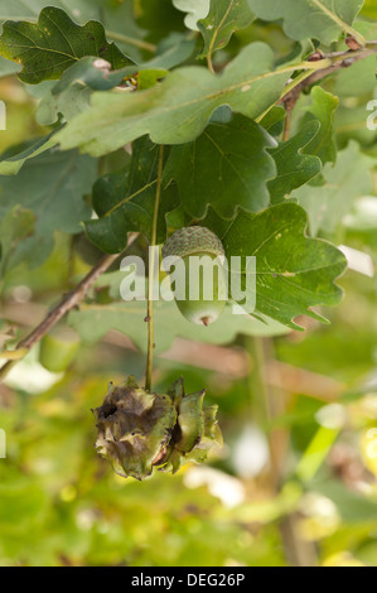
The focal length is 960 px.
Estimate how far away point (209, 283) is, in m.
0.287
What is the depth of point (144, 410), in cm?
27.2
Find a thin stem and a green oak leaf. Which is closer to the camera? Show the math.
Thin stem: pixel (150, 275), depth: about 30.0 cm
Green oak leaf: pixel (178, 105), depth: about 26.3 cm
Comparison: 26.3 < 30.0
Closer: green oak leaf
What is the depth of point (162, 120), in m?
0.267
